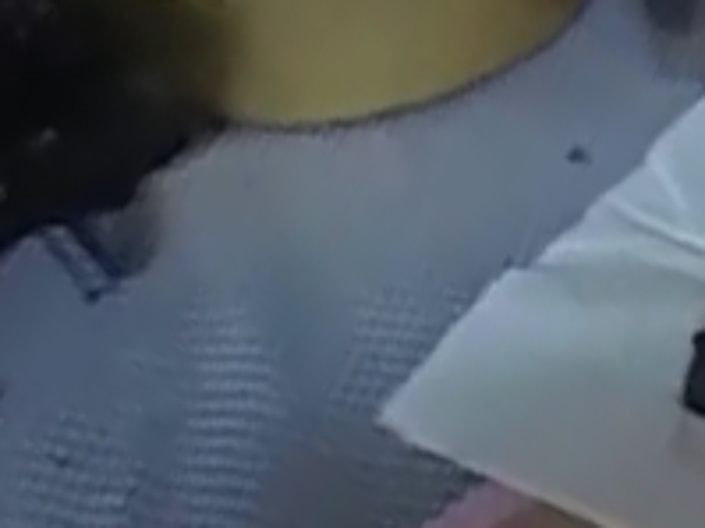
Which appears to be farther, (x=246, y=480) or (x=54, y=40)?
(x=54, y=40)

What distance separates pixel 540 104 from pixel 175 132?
100 mm

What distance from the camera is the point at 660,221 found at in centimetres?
52.2

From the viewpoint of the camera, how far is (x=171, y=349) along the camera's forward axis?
0.529 meters

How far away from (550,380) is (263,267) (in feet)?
0.310

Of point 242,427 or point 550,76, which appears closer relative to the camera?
point 242,427

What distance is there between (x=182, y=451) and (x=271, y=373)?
2.9 cm

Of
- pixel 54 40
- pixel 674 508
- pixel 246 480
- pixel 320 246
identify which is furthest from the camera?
pixel 54 40

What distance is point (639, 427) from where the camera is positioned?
46.9 cm

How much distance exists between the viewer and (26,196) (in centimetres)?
57.4

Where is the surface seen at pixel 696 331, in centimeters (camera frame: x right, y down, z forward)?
(8.0, 1.6, 48.9)

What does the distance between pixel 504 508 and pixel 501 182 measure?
12.7 centimetres

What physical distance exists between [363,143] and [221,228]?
0.166ft

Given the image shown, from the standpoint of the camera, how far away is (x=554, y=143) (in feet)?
1.859

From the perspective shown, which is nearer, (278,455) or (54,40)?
(278,455)

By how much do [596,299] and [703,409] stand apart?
0.047 meters

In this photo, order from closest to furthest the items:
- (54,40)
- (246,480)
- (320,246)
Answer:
1. (246,480)
2. (320,246)
3. (54,40)

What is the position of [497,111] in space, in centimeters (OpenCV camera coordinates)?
(4.0, -4.2, 58.2)

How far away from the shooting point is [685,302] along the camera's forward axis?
499 millimetres

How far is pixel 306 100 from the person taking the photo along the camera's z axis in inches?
22.97

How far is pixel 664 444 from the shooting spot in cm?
46.3

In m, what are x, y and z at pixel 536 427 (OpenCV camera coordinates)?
(0.041, 0.037, 0.474)

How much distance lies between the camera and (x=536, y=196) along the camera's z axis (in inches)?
21.83
